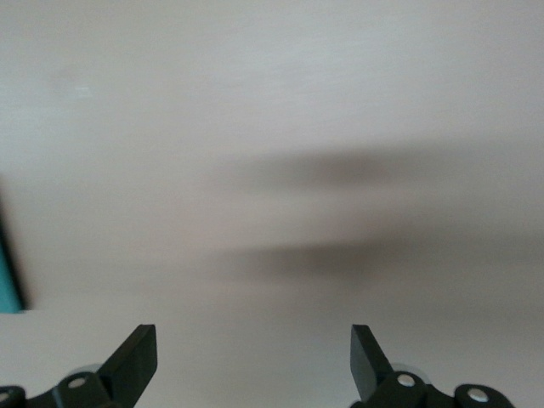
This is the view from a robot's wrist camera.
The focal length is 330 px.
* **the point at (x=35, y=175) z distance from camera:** 32.3 centimetres
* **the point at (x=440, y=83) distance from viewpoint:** 23.9 centimetres
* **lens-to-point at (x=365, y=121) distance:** 25.6 centimetres
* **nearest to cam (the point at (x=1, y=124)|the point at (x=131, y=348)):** the point at (x=131, y=348)
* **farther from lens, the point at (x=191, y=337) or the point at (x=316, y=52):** the point at (x=191, y=337)
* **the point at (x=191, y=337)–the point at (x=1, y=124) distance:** 28.0 centimetres
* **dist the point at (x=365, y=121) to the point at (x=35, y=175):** 31.7 centimetres
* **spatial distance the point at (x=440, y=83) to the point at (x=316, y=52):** 9.4 centimetres
